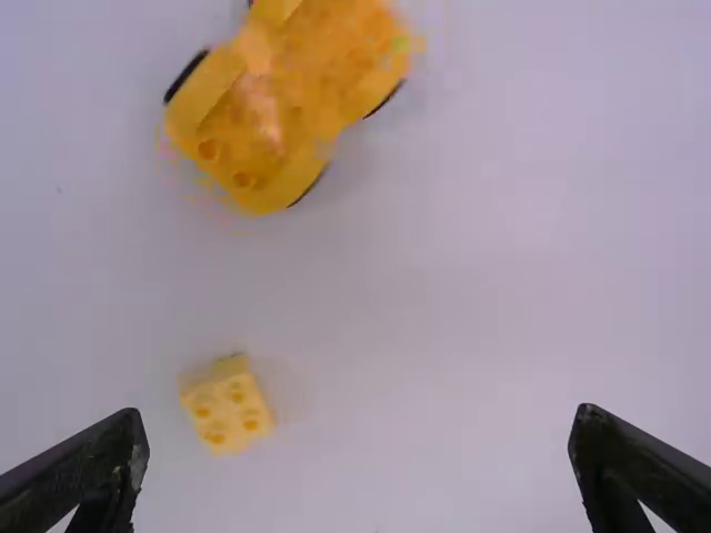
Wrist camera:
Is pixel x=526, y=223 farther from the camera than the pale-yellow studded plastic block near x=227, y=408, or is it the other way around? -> pixel x=526, y=223
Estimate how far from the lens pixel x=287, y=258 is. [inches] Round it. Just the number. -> 8
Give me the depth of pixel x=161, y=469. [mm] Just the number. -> 221
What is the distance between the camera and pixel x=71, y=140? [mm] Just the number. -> 165
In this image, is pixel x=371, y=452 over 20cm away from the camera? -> yes
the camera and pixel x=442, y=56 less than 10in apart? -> yes
